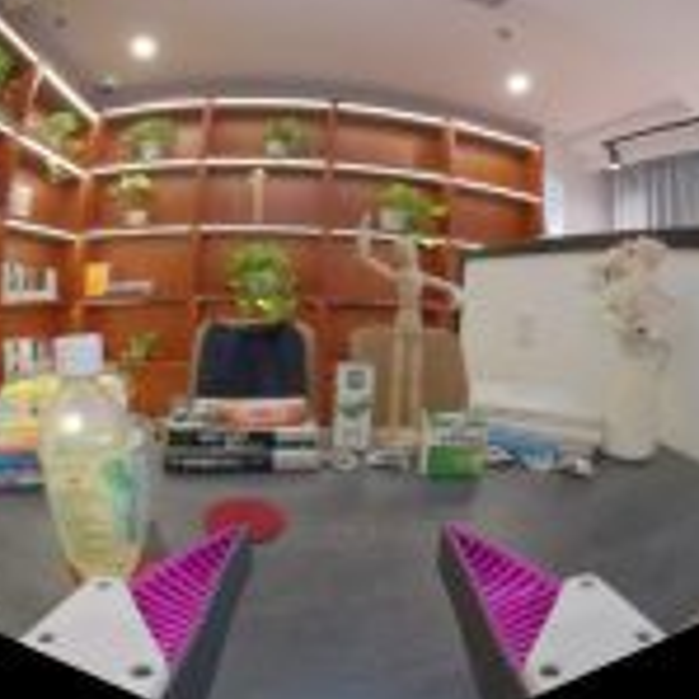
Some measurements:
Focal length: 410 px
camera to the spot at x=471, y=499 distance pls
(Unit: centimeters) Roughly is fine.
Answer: 47 cm
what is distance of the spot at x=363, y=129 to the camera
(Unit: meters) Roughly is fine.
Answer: 2.56 m
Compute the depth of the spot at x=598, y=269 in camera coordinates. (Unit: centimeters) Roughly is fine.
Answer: 63 cm
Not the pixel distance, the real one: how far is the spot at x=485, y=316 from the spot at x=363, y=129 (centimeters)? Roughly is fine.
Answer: 188 cm
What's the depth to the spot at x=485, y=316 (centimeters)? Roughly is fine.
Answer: 139 cm
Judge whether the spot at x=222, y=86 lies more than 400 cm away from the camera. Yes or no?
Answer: No
